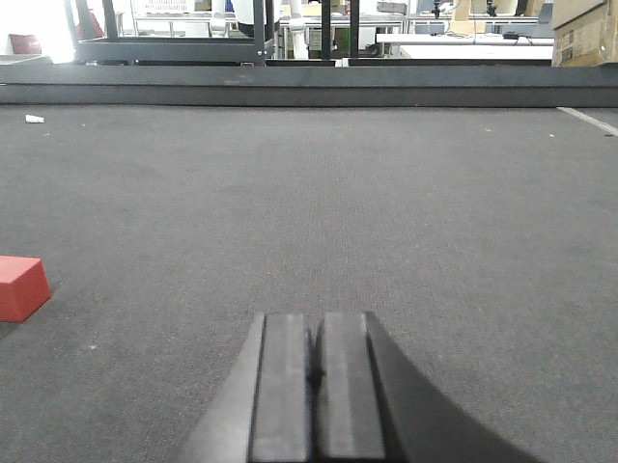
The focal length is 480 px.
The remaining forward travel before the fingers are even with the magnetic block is 20.4 centimetres.
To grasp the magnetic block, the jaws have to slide left.
